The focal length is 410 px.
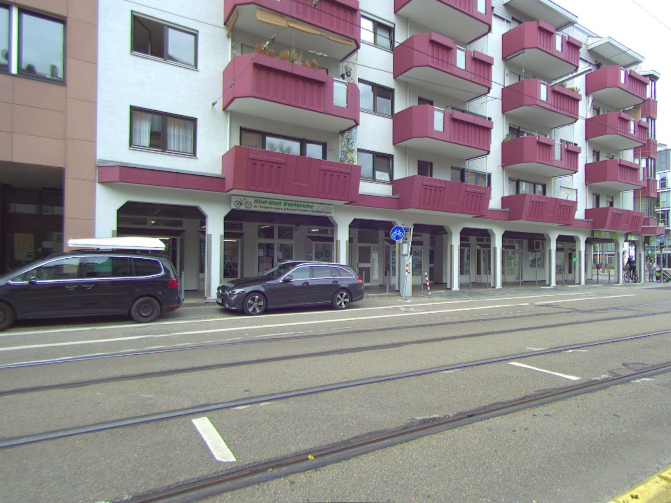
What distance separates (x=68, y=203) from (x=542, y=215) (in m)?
20.8

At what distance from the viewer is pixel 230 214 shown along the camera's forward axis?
18.1 meters

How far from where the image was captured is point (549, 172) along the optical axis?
2367cm

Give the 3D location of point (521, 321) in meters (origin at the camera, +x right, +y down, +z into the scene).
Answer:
(4.40, 1.58, 9.59)

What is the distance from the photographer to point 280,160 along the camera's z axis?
1359 cm

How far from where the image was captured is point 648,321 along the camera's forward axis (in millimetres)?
9603

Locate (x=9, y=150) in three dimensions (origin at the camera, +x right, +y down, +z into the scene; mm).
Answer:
(-8543, -2550, 11126)

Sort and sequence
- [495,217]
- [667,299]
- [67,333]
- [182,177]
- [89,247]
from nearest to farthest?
[67,333], [89,247], [182,177], [667,299], [495,217]

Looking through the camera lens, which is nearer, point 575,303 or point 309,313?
point 309,313

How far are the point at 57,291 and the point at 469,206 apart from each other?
1557 centimetres

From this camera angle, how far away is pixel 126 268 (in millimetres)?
10300

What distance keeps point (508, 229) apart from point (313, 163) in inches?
551

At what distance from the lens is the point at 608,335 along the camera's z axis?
7.83 m

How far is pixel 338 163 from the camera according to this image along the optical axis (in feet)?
48.2

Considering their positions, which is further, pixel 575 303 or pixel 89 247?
pixel 575 303

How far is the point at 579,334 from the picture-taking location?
25.8 feet

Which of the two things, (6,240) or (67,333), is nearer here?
(67,333)

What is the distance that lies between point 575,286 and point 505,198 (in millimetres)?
6235

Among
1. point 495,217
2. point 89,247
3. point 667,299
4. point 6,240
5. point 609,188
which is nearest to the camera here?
point 89,247

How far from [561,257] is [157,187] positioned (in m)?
29.2

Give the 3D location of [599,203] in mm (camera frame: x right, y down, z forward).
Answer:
(17634, -3064, 26994)

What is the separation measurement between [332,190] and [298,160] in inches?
65.7

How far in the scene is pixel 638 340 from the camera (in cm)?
721
